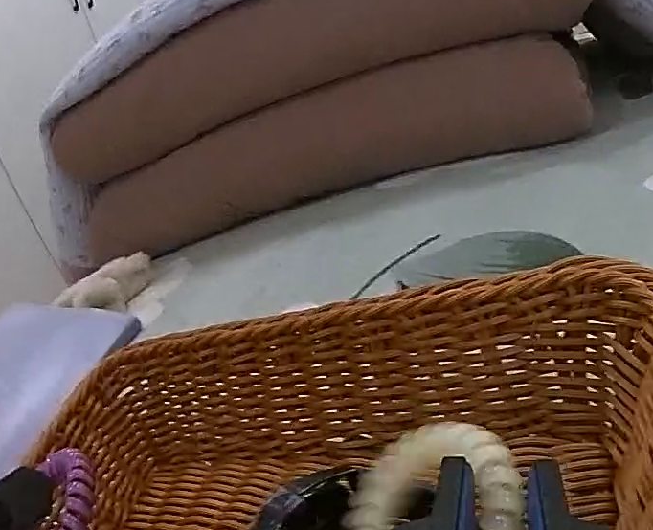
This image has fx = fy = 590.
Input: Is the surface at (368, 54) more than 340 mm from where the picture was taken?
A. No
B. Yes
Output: B. Yes
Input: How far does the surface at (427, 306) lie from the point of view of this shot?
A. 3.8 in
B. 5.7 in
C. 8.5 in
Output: C. 8.5 in
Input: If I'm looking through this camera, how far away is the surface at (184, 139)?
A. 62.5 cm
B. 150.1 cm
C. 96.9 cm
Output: A. 62.5 cm
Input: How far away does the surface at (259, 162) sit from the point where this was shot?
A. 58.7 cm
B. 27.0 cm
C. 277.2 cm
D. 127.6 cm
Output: A. 58.7 cm
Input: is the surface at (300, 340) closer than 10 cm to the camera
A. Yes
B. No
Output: B. No
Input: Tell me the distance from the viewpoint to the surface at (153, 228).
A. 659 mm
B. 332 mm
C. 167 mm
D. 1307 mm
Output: A. 659 mm
